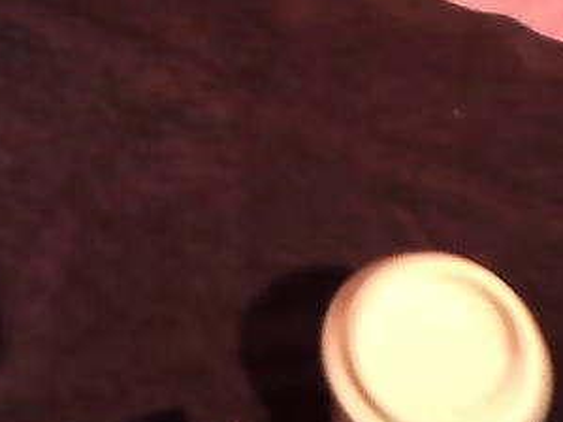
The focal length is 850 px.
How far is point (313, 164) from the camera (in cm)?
19.0
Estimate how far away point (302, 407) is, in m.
0.164
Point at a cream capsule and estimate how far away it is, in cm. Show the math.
Pixel: (437, 366)
Opposite edges: (327, 388), (544, 341)
Size in the image = √((544 - 327)² + (388 - 341)²) = 222 px
True size ≈ 3.6 cm
Depth = focal length · true size / size in the image = 850 · 3.6 / 222 = 13.8 cm
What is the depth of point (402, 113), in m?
0.204
